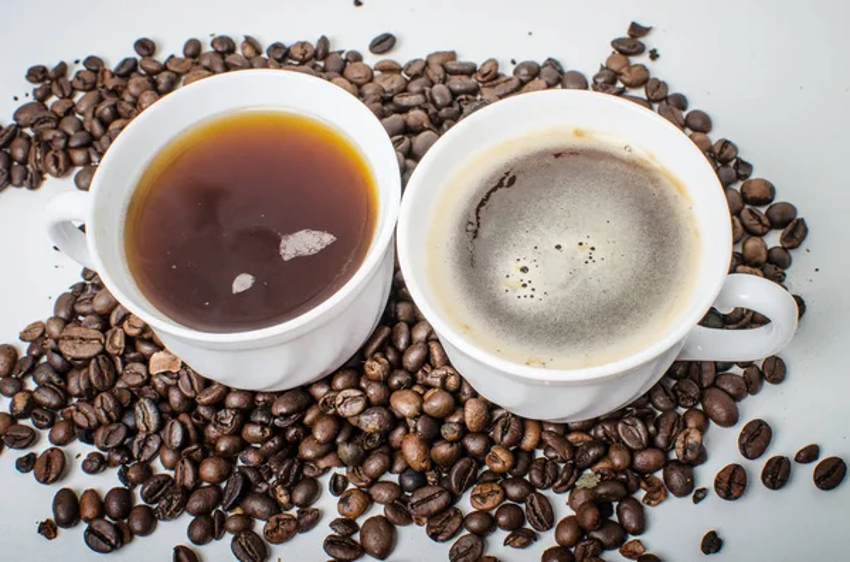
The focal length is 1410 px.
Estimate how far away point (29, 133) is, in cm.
47.8
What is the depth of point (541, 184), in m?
0.378
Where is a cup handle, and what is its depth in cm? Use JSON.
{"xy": [745, 339], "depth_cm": 37.5}
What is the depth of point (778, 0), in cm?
48.7
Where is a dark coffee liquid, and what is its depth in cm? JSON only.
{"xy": [250, 221], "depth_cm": 38.5}
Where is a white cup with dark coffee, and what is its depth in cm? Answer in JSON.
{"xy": [575, 255], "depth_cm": 36.6}
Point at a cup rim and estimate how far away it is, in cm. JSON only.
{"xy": [541, 373], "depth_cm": 34.1}
